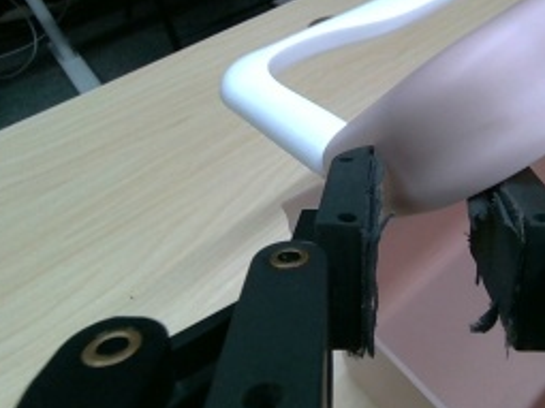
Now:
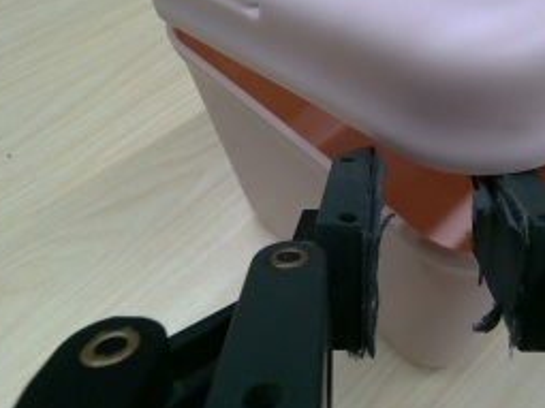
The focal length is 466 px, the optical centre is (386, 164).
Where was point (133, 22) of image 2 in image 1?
[227, 158]
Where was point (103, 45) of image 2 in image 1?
[203, 183]
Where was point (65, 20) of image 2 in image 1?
[168, 155]
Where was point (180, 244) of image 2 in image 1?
hidden
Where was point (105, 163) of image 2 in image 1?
[214, 309]
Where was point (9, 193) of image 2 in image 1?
hidden
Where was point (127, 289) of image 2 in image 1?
out of view
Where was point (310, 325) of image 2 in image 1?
on the gripper
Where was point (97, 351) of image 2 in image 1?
on the gripper
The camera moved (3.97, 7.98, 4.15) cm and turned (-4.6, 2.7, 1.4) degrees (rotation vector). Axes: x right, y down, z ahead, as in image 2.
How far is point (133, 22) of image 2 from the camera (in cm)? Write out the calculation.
In image 1: (227, 158)
Lens distortion: small
With the camera's turn undone = (227, 158) rotated by (4.6, -2.7, -1.4) degrees = (201, 124)
Shift in y = 124 − 22 = 102 px
Pixels from centre = 124 − 164 = -40 px
Depth = (focal length × move down − pixels from centre × move ahead) ÷ shift = (466 × 7.98 − (-40) × 4.15) ÷ 102 = (3718.68 − (-166)) ÷ 102 = 3884.68 ÷ 102 = 38.1 cm
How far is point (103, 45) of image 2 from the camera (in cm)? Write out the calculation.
In image 1: (203, 183)
Lens distortion: small
With the camera's turn undone = (203, 183) rotated by (4.6, -2.7, -1.4) degrees = (177, 150)
Shift in y = 150 − 45 = 105 px
Pixels from centre = 150 − 164 = -14 px
Depth = (focal length × move down − pixels from centre × move ahead) ÷ shift = (466 × 7.98 − (-14) × 4.15) ÷ 105 = (3718.68 − (-58.1)) ÷ 105 = 3776.78 ÷ 105 = 36.0 cm
